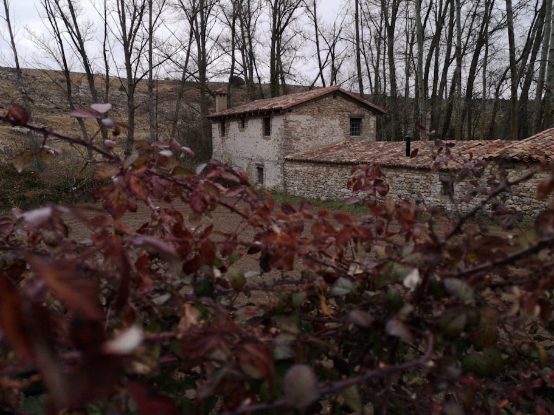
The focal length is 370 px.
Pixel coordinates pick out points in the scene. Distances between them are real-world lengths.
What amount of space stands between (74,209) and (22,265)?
0.59 m

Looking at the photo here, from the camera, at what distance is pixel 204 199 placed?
1110mm

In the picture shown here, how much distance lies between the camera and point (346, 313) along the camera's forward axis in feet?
3.76

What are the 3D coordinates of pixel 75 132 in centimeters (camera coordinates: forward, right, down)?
(2962, -1630, -609)

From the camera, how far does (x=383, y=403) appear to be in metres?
0.82

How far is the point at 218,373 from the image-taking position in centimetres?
61

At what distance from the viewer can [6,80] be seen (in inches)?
1517

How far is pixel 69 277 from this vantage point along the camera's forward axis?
43 cm

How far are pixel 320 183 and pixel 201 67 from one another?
11329mm

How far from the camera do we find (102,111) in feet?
3.47

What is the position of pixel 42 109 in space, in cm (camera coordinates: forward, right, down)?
(3306, -2116, -889)

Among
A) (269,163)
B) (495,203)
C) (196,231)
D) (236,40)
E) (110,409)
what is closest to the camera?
(110,409)

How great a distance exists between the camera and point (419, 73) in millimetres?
15189

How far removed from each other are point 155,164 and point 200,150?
2161 cm

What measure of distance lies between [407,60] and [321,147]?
30.3ft

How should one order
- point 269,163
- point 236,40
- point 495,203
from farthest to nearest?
1. point 236,40
2. point 269,163
3. point 495,203

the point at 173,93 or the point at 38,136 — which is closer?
the point at 38,136

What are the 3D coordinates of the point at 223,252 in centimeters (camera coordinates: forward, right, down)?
(111, -16, 14)

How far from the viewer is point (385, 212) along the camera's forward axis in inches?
42.6

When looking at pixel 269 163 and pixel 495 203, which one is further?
pixel 269 163

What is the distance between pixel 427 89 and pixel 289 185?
1082cm

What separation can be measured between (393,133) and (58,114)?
29317 millimetres

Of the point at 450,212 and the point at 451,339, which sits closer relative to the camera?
the point at 451,339
